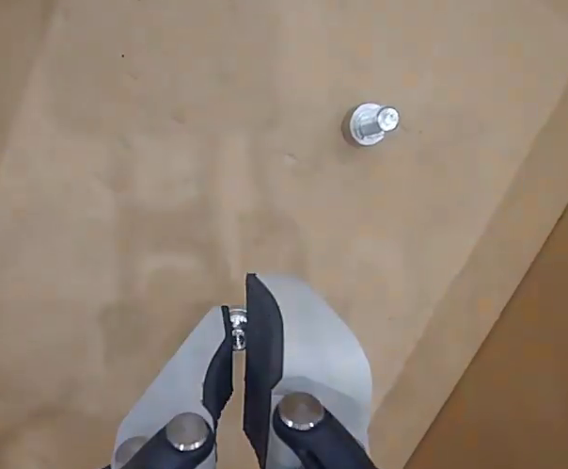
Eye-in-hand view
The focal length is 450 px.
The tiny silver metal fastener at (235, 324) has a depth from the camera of 4.7 inches.
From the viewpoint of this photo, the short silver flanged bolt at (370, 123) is 5.8 inches away.
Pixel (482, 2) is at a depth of 6.2 inches.
